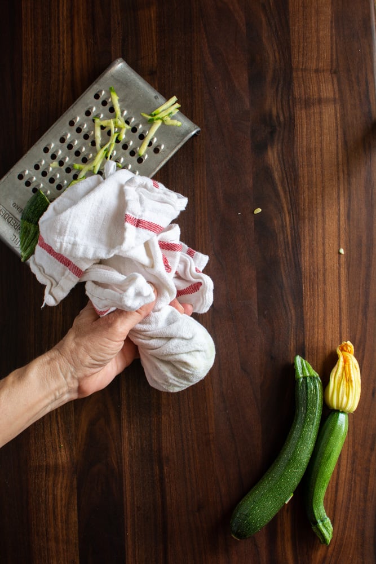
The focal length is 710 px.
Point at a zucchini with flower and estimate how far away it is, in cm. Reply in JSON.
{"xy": [332, 437], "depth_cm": 73.3}
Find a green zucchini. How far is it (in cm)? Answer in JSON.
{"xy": [286, 459], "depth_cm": 73.3}
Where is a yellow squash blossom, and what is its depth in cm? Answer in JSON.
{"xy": [344, 381], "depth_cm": 73.4}
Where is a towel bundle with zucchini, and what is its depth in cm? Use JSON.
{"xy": [125, 265], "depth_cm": 64.2}
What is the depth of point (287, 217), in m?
0.758
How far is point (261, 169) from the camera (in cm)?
75.8
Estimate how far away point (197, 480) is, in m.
0.759
